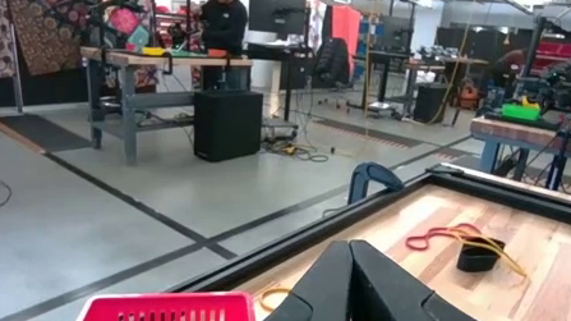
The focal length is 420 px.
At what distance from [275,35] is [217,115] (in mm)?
1477

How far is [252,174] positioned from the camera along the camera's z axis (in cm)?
346.1

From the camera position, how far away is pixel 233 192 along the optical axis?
305.8cm

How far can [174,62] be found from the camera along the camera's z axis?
3108mm

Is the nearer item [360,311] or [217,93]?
[360,311]

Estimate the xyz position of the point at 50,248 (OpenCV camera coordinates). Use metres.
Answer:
(-1.182, 0.447, 2.135)

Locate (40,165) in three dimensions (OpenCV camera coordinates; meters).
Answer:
(-1.870, 0.044, 3.288)

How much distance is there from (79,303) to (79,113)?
12.455 feet

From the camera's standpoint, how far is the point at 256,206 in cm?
285.2

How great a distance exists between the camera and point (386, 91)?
5571mm

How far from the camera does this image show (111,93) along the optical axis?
3.77 meters

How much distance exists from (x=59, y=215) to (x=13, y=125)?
2.34m

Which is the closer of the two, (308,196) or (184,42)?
(308,196)

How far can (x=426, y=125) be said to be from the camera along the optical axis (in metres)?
5.32

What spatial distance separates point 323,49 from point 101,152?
2.59 m

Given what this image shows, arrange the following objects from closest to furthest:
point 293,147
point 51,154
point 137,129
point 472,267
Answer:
point 472,267
point 51,154
point 137,129
point 293,147

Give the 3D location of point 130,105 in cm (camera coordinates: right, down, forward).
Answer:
(-125.6, -44.3, 351.0)

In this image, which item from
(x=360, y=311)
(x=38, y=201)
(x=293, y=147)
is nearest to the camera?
(x=360, y=311)

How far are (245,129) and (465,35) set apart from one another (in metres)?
2.91

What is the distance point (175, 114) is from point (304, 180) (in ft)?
5.95

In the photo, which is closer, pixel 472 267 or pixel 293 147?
pixel 472 267

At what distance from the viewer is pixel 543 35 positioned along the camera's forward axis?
8.188 feet

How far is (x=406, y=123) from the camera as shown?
5.46 meters
